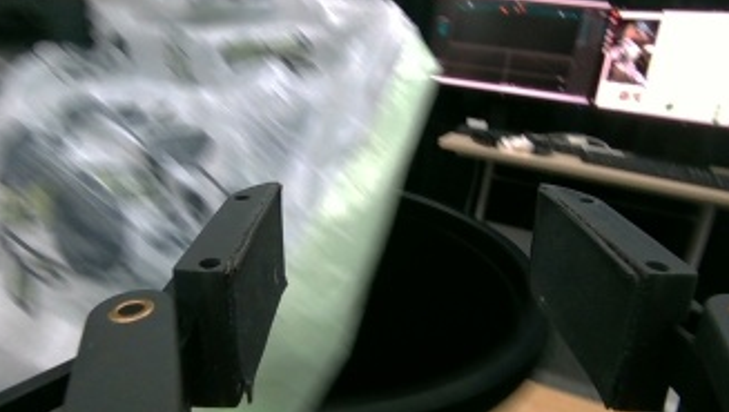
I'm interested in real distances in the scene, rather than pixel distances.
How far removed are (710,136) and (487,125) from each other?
78.8cm

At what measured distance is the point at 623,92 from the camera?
5.328 feet

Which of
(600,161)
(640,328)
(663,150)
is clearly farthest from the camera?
(663,150)

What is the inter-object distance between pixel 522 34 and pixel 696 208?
84.8cm

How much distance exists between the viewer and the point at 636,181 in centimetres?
134.4

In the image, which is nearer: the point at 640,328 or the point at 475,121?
the point at 640,328

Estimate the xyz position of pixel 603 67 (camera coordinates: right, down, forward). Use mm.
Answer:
(822, -477, 1641)

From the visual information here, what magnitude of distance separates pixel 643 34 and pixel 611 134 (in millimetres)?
411

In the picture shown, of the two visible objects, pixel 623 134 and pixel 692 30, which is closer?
pixel 692 30

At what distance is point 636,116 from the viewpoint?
164.0 cm

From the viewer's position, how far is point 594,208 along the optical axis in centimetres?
8.8

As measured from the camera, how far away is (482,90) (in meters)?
1.799

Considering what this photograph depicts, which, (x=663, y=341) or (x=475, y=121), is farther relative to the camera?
(x=475, y=121)

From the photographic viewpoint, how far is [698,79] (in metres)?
1.491

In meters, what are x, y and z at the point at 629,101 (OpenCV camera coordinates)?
(0.898, -0.356, 1.617)

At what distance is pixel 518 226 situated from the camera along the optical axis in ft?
6.670

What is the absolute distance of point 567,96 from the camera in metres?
1.701

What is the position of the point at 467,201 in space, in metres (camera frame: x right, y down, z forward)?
(0.443, -0.021, 2.096)

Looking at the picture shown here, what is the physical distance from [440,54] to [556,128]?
1.825 ft

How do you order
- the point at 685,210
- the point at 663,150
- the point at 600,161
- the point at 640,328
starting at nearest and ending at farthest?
the point at 640,328 < the point at 600,161 < the point at 685,210 < the point at 663,150

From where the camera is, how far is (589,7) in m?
1.614

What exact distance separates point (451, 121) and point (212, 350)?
82.17 inches

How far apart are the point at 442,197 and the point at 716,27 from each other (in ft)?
3.753
